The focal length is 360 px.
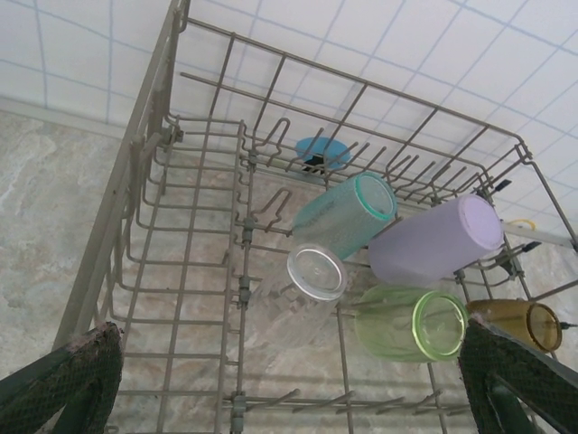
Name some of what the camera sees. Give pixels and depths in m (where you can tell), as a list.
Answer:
- light green cup [408, 322]: 0.315 m
- teal cup [348, 216]: 0.345 m
- amber-brown cup [517, 322]: 0.367 m
- clear cup [302, 287]
- lavender cup [435, 239]: 0.350 m

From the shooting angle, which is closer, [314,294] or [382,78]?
[314,294]

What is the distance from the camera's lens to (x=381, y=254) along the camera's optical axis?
1.329 ft

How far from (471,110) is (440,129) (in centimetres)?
4.7

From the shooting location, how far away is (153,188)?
431 mm

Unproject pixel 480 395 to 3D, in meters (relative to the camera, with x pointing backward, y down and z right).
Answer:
(-0.086, 0.044, 0.047)

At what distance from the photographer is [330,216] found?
1.174 ft

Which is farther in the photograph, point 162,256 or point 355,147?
point 355,147

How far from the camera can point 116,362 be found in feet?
0.302

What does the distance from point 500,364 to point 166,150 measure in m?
0.443

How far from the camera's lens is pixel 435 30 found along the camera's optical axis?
15.67 inches

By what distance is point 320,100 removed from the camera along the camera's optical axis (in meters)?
0.471

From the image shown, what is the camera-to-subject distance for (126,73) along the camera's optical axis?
43.0 cm

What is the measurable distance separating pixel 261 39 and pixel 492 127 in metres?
0.351

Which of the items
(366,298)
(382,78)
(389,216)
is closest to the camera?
(389,216)

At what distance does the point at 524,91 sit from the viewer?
46.5cm

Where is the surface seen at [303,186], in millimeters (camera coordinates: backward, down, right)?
(-529, -48, 24)

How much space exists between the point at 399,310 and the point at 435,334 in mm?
39
